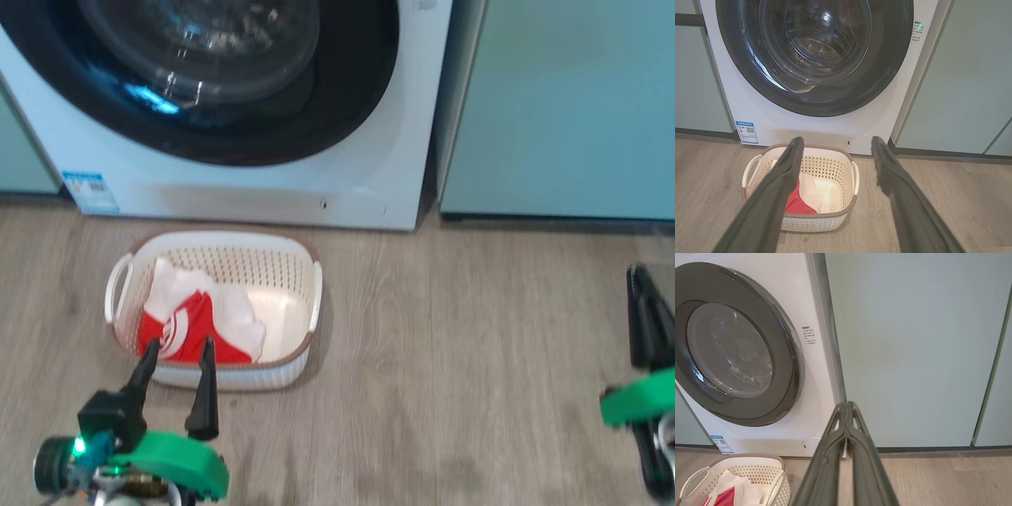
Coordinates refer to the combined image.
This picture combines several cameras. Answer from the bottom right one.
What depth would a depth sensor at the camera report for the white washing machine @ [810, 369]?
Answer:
50.5 cm
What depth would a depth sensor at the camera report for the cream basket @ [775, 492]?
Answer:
45.9 cm
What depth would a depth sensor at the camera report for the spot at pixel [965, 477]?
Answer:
56.2 cm
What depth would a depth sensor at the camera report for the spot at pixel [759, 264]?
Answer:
39.9 cm
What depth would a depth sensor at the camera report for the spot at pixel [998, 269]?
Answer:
35.2 cm
